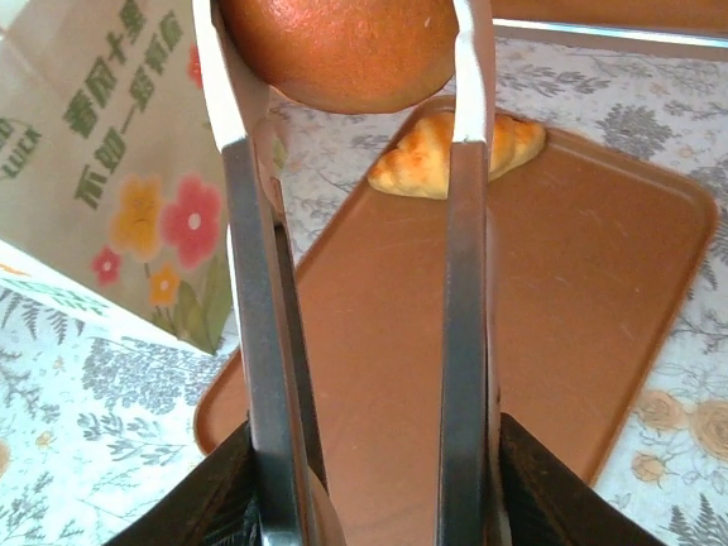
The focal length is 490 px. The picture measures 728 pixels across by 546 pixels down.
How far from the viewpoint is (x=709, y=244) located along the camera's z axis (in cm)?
36.0

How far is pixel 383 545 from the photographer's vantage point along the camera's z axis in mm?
328

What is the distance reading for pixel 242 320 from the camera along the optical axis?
86 millimetres

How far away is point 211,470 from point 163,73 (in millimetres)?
293

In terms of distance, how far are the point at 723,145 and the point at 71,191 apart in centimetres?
47.7

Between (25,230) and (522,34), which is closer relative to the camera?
(25,230)

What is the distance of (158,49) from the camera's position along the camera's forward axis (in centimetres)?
29.3

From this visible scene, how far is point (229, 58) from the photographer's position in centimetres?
11.1

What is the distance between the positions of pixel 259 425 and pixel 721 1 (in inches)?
22.16

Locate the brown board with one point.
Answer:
(565, 285)

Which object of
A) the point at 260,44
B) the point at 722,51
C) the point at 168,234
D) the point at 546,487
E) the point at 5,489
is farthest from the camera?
the point at 722,51

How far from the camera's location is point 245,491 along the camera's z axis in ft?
0.249

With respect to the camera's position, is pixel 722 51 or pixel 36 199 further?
pixel 722 51

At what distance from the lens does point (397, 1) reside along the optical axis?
0.110m

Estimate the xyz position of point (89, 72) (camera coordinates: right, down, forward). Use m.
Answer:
(-0.138, -0.101, 0.246)

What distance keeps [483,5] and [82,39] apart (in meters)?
0.213

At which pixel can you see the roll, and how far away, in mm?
(339, 32), 113 mm

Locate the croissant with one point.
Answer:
[445,156]

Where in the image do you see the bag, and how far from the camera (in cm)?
(86,157), 25.4 cm

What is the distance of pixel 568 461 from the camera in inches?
12.89

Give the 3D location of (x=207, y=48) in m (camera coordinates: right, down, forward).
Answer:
(-0.034, -0.049, 0.108)
